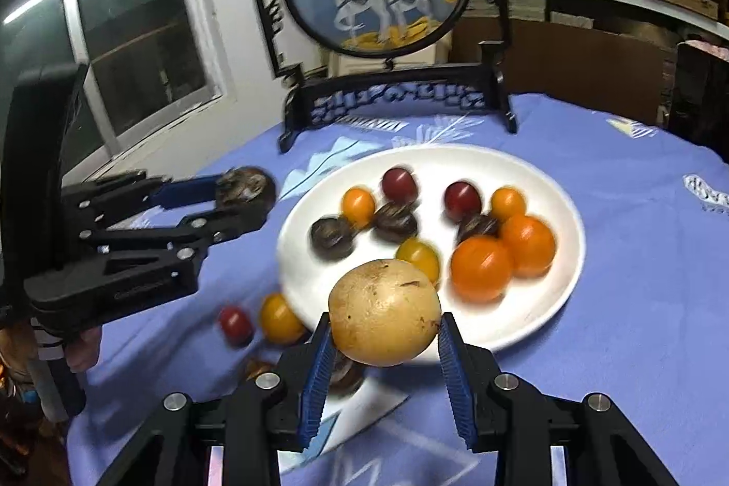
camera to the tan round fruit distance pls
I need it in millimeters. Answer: 103
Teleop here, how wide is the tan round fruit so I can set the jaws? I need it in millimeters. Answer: 39
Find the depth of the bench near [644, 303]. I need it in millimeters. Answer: 192
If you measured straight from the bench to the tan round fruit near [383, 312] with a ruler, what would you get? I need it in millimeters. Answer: 227
